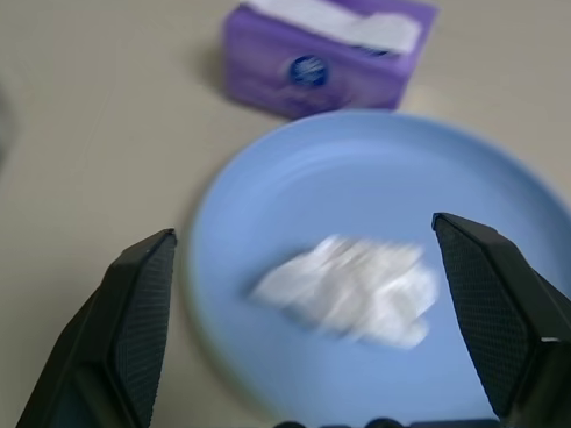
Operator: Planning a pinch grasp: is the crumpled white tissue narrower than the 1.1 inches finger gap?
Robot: No
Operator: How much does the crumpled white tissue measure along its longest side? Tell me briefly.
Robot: 3.2 inches end to end.
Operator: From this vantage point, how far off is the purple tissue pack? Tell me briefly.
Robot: 10.8 inches from the camera.
